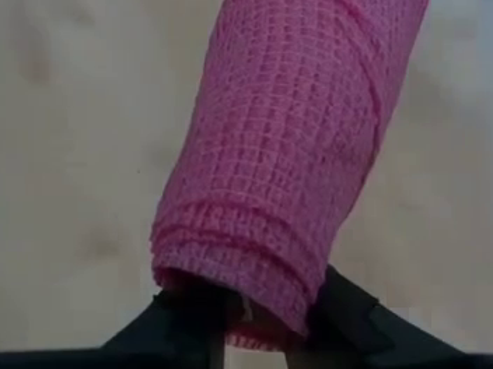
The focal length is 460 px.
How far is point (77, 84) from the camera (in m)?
0.36
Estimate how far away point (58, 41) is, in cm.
37.8
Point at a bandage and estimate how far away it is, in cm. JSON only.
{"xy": [299, 153], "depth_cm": 7.5}
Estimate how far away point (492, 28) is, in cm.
34.4
